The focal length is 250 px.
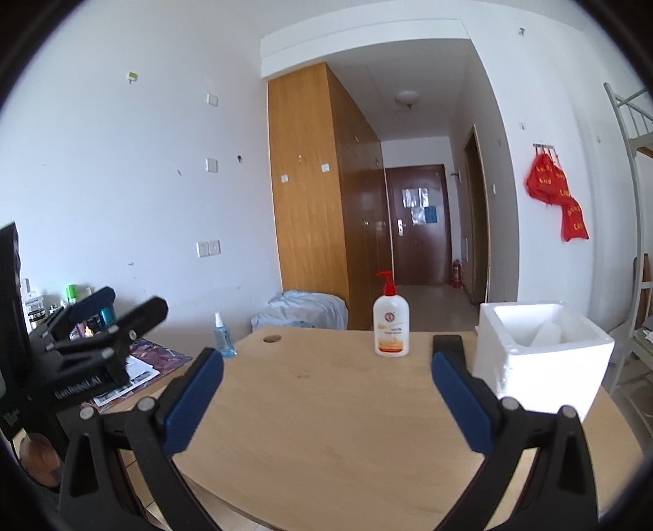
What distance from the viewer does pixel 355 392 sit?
0.434 meters

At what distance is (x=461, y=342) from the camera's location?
530mm

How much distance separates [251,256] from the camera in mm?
1748

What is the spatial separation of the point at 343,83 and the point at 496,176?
5.593ft

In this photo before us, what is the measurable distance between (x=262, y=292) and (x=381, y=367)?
58.45 inches

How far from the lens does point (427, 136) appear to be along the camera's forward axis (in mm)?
3495

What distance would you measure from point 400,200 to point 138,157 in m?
3.837

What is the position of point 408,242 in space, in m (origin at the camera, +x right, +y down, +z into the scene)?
(1.375, -0.595, 4.049)

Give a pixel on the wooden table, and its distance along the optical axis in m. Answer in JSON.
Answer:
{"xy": [326, 429], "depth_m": 0.341}

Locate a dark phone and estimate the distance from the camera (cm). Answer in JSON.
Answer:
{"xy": [446, 340], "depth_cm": 55.6}

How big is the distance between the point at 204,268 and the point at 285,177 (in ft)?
3.367

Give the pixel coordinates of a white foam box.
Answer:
[542, 360]

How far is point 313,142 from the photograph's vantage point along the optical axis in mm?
1759

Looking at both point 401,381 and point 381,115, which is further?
point 381,115

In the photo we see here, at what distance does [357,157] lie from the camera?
2.311m

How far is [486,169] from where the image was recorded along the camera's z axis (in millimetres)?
1797

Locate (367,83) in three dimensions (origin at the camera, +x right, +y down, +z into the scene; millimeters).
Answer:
(408, -1991, 1974)

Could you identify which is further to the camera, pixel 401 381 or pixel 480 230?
pixel 480 230

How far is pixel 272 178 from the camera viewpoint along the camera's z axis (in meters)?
1.949

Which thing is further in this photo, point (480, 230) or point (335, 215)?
point (480, 230)
